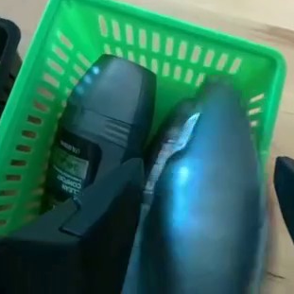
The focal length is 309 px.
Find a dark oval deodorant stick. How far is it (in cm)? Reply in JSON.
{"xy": [98, 128], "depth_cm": 14.4}
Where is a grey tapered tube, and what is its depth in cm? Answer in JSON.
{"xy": [202, 190], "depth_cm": 10.5}
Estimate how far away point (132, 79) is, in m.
0.150
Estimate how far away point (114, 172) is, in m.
0.091
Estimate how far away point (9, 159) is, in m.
0.134
